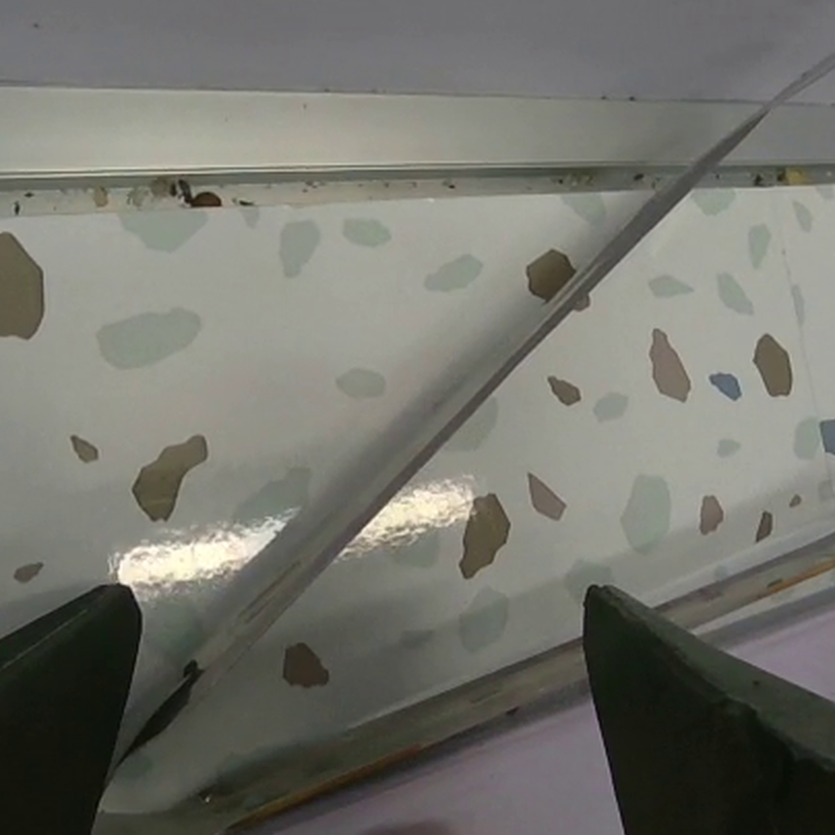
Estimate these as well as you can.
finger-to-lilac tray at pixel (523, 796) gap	72 millimeters
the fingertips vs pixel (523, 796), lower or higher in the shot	higher
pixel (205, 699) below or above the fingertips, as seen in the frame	below
